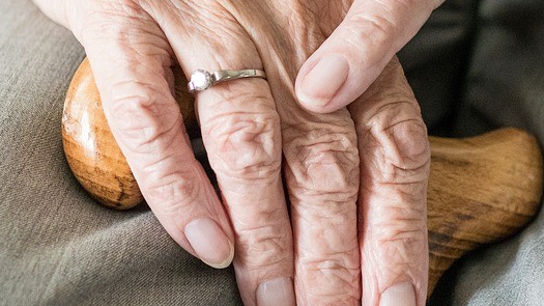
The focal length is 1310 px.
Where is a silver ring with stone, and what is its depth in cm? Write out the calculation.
Position in the image: (221, 77)
Opposite edges: (189, 82), (264, 72)
Span in pixels = √((264 − 189)² + (82 − 72)²) = 76 px
Real span ≈ 2.0 cm
Depth = focal length × real span / span in pixels = 1310 × 2.0 / 76 = 34.5 cm
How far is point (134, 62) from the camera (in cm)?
33.5
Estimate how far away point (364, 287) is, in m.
0.34
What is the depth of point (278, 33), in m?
0.36
